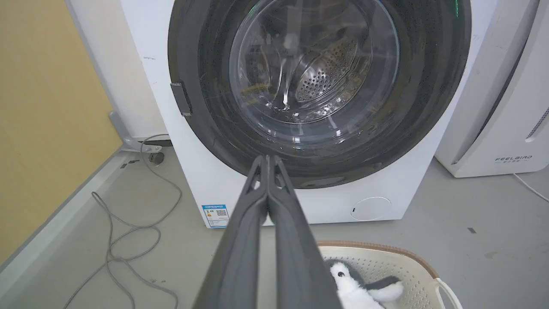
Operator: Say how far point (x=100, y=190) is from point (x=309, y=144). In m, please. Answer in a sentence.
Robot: As the crow flies, point (x=100, y=190) to point (x=309, y=144) is 0.957 meters.
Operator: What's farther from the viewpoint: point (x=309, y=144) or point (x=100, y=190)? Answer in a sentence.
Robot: When point (x=309, y=144) and point (x=100, y=190) are compared by camera distance, the farther is point (x=100, y=190).
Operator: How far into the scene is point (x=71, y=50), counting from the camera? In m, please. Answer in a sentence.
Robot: The z-distance from the camera to point (x=71, y=50) is 0.750 meters.
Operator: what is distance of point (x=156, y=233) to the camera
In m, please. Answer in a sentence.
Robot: Relative to the camera, point (x=156, y=233) sits at a depth of 0.694 meters.
